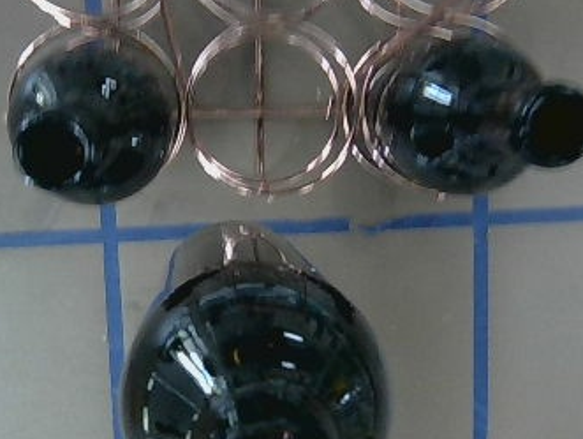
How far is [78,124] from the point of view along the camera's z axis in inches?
10.14

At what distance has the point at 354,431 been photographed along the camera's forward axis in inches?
8.11

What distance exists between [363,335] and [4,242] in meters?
0.350

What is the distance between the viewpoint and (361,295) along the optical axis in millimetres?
537

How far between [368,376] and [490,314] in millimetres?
350

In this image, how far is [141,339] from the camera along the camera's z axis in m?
0.213

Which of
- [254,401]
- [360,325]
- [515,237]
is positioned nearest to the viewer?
[254,401]

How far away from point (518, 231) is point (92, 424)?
0.305 m

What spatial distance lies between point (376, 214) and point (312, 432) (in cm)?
37.2

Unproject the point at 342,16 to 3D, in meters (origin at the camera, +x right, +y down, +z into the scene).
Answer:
(0.031, -0.125, 0.515)

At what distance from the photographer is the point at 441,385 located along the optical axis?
0.550 m

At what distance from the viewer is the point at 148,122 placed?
0.340m

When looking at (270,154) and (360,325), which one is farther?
(270,154)

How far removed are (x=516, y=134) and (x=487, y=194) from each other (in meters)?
0.264

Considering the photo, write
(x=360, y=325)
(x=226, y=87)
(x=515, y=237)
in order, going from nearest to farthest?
(x=360, y=325) → (x=226, y=87) → (x=515, y=237)

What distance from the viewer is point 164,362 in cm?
20.4

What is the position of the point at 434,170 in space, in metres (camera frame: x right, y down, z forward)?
(0.062, -0.021, 0.366)

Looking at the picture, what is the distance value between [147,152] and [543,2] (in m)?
0.305

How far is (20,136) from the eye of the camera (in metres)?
0.257

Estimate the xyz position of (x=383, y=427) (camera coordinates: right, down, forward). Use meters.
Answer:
(0.024, 0.055, 0.218)

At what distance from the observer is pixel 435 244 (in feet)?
1.768

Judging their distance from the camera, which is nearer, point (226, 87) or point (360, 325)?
point (360, 325)

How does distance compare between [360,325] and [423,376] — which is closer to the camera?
[360,325]
